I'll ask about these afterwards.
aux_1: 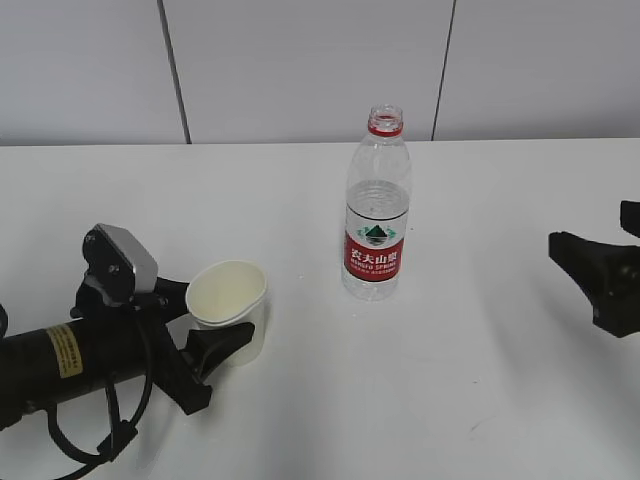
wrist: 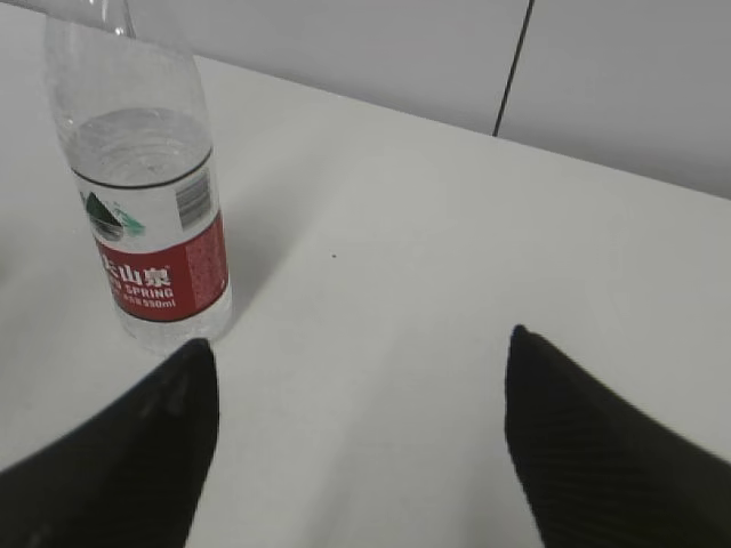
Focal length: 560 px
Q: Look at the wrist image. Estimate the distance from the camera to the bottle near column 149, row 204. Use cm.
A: 24.9 cm
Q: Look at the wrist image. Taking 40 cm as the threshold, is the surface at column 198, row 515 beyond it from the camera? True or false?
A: false
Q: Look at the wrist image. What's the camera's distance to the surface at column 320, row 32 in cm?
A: 54.8 cm
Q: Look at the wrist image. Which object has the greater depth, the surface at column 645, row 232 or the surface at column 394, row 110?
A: the surface at column 394, row 110
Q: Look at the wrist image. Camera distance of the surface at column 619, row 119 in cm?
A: 50.5 cm
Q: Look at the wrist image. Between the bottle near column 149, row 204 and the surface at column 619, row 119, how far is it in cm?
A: 42.3 cm
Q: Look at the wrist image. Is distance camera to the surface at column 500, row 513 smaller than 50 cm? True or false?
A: true
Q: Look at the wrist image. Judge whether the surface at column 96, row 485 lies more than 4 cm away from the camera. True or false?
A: true
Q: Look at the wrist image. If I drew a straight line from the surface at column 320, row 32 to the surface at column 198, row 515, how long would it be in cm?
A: 44.3 cm
